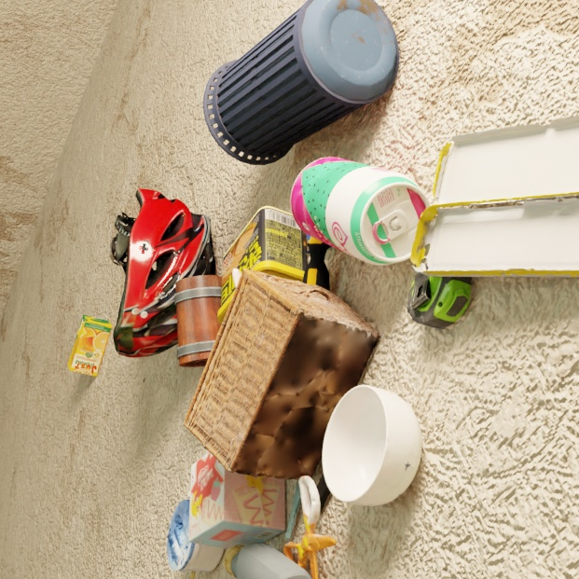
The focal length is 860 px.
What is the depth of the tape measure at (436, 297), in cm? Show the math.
Edges: (408, 300), (471, 300)
Real size ≈ 5.5 cm
Apparent size = 471 - 408 = 63 px
Distance = focal length * real size / apparent size = 860 * 5.5 / 63 = 75.1 cm
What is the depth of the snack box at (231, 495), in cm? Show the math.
Edges: (188, 501), (286, 501)
Real size ≈ 11.0 cm
Apparent size = 286 - 188 = 98 px
Distance = focal length * real size / apparent size = 860 * 11.0 / 98 = 96.5 cm
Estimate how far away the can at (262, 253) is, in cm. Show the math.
Edges: (288, 213), (218, 320)
Real size ≈ 15.7 cm
Apparent size = sqrt((288 - 218)^2 + (320 - 213)^2) = 128 px
Distance = focal length * real size / apparent size = 860 * 15.7 / 128 = 105.5 cm
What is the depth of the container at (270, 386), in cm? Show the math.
Edges: (318, 286), (239, 473)
Real size ≈ 20.7 cm
Apparent size = sqrt((318 - 239)^2 + (473 - 286)^2) = 203 px
Distance = focal length * real size / apparent size = 860 * 20.7 / 203 = 87.7 cm
